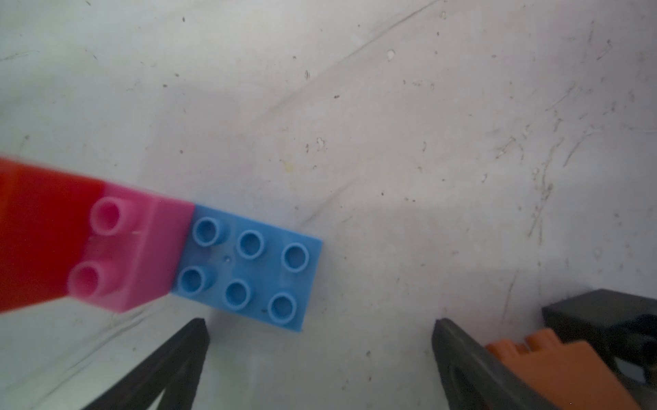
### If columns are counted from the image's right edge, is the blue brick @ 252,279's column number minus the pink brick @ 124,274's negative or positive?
negative

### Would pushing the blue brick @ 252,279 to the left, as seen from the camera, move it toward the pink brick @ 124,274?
yes

